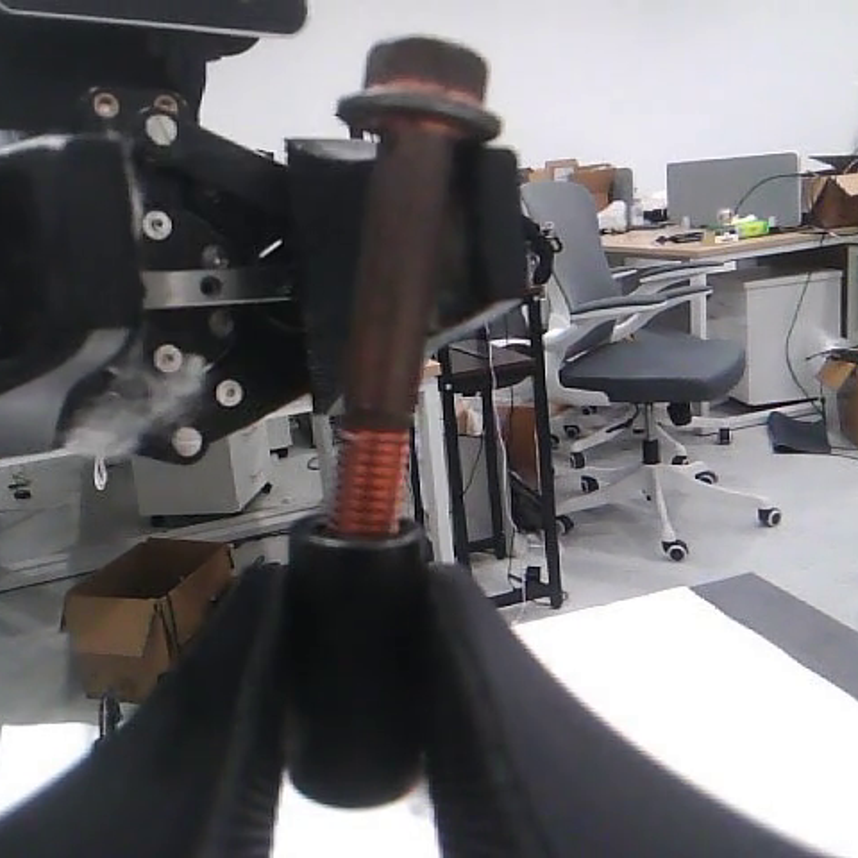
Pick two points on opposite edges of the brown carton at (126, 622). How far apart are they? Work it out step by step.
Actual size ≈ 43.8 cm
Edges: (78, 677), (198, 542)
Apparent size = √((198 − 78)² + (677 − 542)²) = 181 px
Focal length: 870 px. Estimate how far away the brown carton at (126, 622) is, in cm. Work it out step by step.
Depth = focal length × actual size / apparent size = 870 × 43.8 / 181 = 210.5 cm
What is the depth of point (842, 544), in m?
2.386
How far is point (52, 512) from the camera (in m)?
3.383
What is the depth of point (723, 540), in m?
2.483
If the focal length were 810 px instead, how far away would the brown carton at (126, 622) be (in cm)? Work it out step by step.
Depth = focal length × actual size / apparent size = 810 × 43.8 / 181 = 196.0 cm
